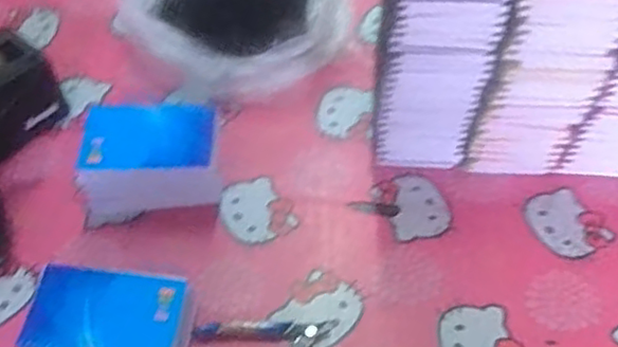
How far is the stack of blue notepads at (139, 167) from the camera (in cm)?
67.7
